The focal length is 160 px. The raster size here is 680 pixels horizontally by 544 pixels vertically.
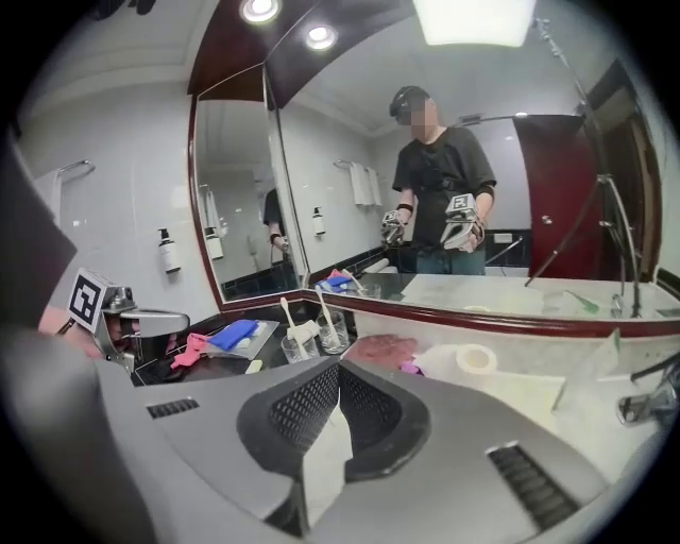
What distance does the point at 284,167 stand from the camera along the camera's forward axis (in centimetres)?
77.8

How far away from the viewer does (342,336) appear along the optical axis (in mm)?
410

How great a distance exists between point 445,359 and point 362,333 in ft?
0.77

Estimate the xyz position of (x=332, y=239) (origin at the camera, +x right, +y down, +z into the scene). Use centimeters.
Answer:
(-6.3, -25.4, 109.4)

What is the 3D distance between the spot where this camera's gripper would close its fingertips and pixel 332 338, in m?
0.32

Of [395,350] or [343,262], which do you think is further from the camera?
[343,262]

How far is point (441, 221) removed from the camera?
72.3 centimetres

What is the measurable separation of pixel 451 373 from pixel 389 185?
1.80 metres

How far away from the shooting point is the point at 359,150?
1.33m

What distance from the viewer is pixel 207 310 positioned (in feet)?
1.82

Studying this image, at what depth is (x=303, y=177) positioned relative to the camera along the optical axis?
0.89m

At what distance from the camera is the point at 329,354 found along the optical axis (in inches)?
16.05

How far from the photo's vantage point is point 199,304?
20.76 inches

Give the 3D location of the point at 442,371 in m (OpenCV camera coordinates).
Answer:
(0.174, 0.163, 0.223)

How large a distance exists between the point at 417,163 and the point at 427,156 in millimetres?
67

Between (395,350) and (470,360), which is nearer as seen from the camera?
(470,360)

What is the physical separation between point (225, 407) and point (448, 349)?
1.041 feet

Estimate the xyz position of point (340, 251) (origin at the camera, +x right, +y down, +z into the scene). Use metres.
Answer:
(-0.004, -0.183, 1.171)

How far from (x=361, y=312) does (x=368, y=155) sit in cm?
172.3

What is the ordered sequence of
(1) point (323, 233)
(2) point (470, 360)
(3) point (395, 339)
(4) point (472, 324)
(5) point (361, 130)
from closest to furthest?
(2) point (470, 360) → (4) point (472, 324) → (3) point (395, 339) → (1) point (323, 233) → (5) point (361, 130)

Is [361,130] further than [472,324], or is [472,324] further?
[361,130]

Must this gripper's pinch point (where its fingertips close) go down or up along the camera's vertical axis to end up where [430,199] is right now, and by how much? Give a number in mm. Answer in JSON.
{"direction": "up", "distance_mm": 456}

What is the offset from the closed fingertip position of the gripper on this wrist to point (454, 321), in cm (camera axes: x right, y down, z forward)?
(21.7, 3.1, 14.9)

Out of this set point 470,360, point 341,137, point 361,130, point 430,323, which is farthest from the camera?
point 361,130

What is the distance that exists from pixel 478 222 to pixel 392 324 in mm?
445

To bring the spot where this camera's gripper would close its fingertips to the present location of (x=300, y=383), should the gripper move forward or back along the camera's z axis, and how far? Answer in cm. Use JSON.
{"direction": "back", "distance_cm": 4.1}

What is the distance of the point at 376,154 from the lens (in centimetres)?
150.2
